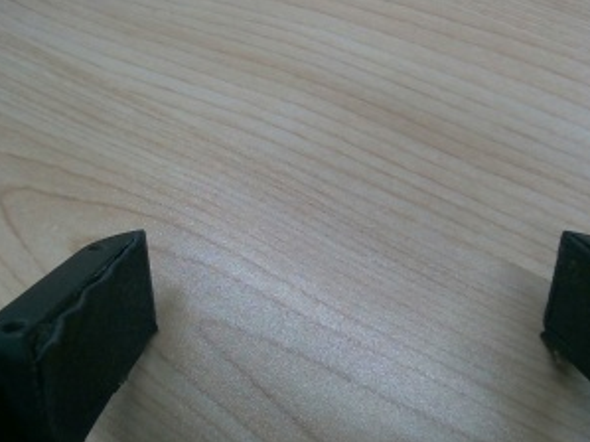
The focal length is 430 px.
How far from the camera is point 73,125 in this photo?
12.4cm

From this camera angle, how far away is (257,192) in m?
0.112

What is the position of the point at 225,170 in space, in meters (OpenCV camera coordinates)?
(-0.018, -0.013, 0.115)

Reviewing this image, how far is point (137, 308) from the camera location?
0.266 ft

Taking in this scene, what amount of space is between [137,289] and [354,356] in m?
0.047

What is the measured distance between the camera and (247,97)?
0.126 m

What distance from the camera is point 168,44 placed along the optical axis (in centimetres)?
13.8

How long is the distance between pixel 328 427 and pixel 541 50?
0.419 feet

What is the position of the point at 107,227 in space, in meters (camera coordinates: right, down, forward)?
(-0.047, 0.002, 0.109)

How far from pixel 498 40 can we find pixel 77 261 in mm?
135

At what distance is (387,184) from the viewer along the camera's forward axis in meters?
0.112

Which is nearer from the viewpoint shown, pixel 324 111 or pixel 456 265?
pixel 456 265

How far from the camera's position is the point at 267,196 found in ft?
0.365

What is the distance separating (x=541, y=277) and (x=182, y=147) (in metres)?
0.098

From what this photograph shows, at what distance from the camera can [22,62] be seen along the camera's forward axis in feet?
0.448

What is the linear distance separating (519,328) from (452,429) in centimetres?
2.7

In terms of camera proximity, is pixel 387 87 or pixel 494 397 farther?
pixel 387 87

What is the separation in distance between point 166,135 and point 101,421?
73 millimetres

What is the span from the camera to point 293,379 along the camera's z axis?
9.1 cm

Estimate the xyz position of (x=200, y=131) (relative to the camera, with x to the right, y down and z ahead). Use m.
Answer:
(-0.026, -0.025, 0.122)

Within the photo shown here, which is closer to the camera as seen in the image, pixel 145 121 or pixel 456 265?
pixel 456 265
